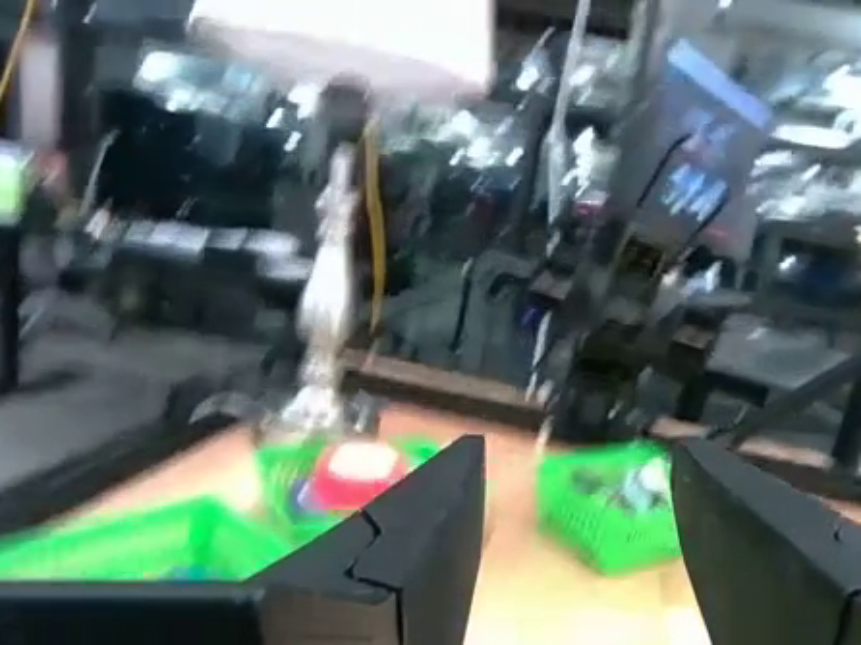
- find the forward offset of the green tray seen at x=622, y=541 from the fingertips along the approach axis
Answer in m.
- That'd be 0.316 m.
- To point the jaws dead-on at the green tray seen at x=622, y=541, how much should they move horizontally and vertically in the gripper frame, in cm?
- The sideways and vertical offset from the gripper's axis to the green tray seen at x=622, y=541 is 7.0 cm to the right and 25.1 cm down.
